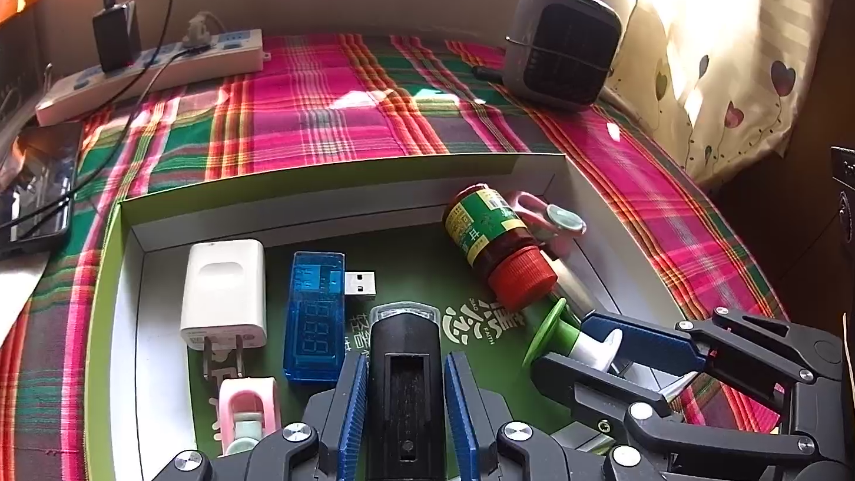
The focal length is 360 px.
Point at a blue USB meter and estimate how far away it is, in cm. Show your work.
Pixel: (312, 317)
Opposite edges: (287, 316), (344, 319)
Size in pixels = sqrt((344 - 287)^2 + (319 - 316)^2) = 57 px
Physical size: about 2.1 cm
Distance from the camera = focal length * physical size / size in pixels = 360 * 2.1 / 57 = 13.3 cm
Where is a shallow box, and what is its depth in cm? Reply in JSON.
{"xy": [127, 281], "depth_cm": 12.3}
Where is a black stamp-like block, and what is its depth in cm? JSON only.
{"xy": [404, 399], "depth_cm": 10.5}
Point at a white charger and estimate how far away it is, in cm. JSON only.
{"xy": [224, 290], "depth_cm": 12.2}
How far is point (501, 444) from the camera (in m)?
0.074
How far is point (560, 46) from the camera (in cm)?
27.7
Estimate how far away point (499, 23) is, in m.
0.434
